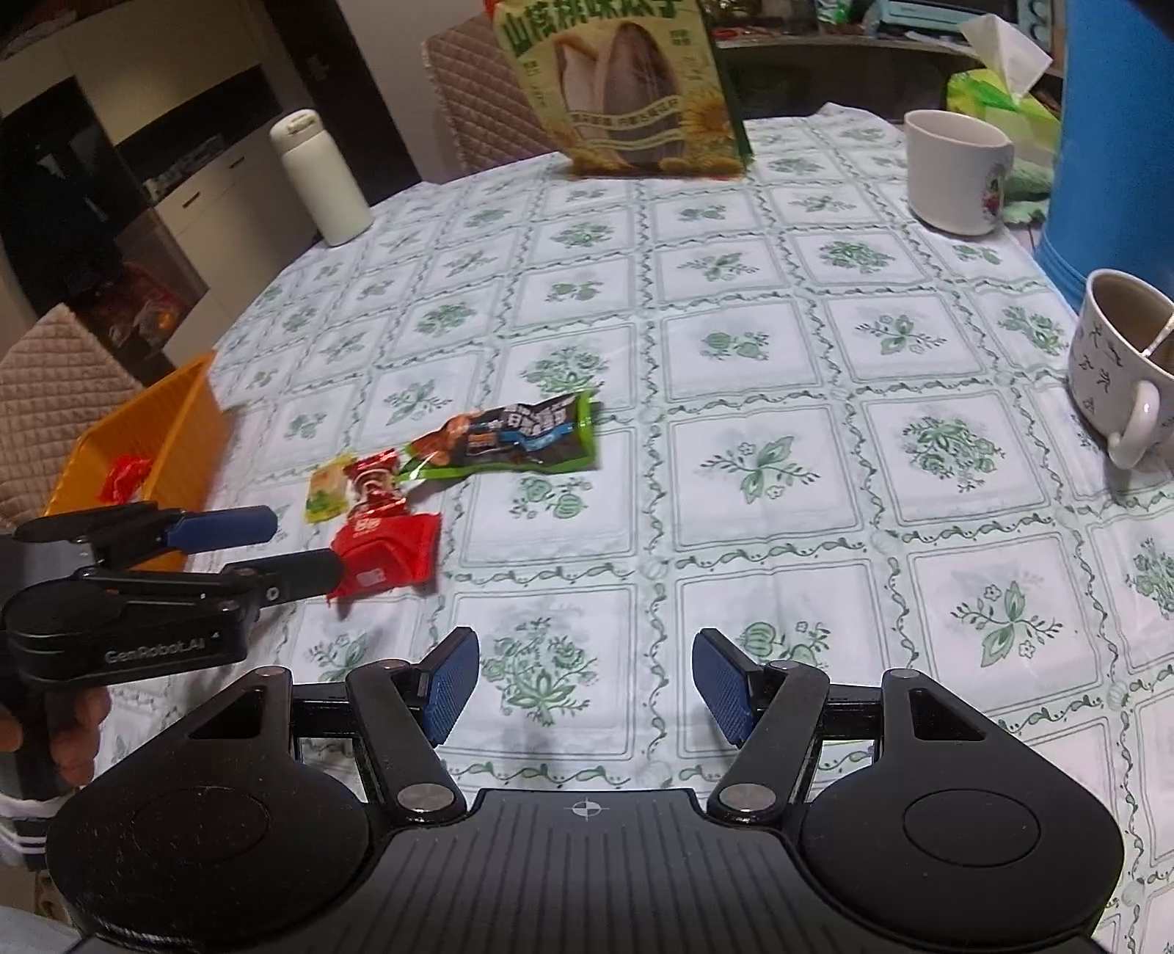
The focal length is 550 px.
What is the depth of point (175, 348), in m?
1.676
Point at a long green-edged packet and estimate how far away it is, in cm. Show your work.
Position in the image: (548, 439)
Opposite edges: (491, 410), (501, 470)
Apparent size = √((501 − 491)² + (470 − 410)²) = 61 px
Actual size ≈ 3.1 cm
Distance = focal length × actual size ÷ apparent size = 550 × 3.1 ÷ 61 = 28.0 cm
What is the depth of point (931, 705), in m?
0.073
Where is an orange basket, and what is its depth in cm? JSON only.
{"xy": [177, 425], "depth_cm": 31.6}
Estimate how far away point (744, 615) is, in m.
0.209
